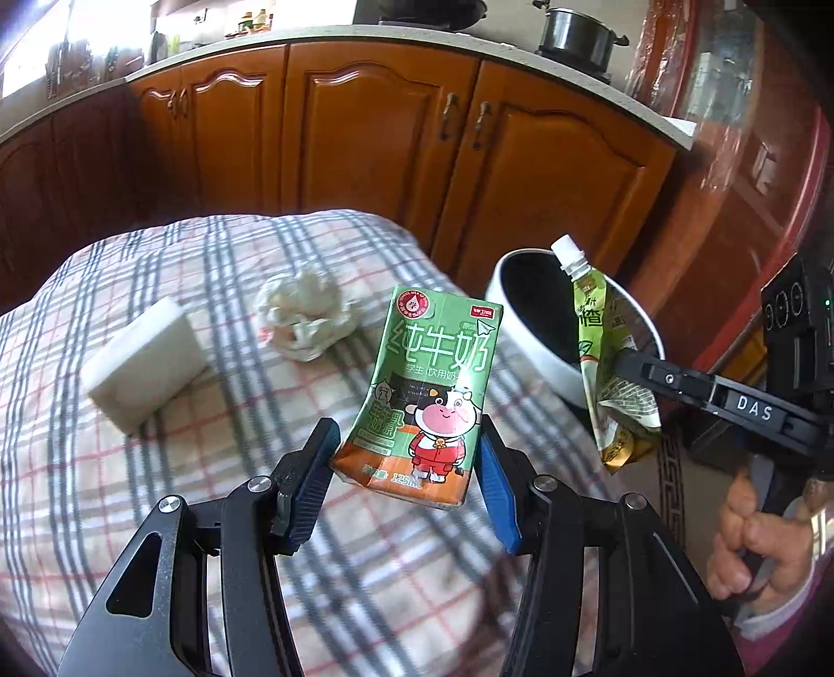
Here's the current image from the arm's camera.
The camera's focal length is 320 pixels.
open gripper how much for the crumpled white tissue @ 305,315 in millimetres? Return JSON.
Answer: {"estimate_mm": 62}
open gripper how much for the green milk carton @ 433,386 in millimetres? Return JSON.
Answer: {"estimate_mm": 41}
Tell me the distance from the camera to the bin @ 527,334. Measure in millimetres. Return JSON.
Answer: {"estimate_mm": 232}
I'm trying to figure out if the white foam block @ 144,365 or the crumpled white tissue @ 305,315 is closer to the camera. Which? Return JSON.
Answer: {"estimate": "white foam block"}
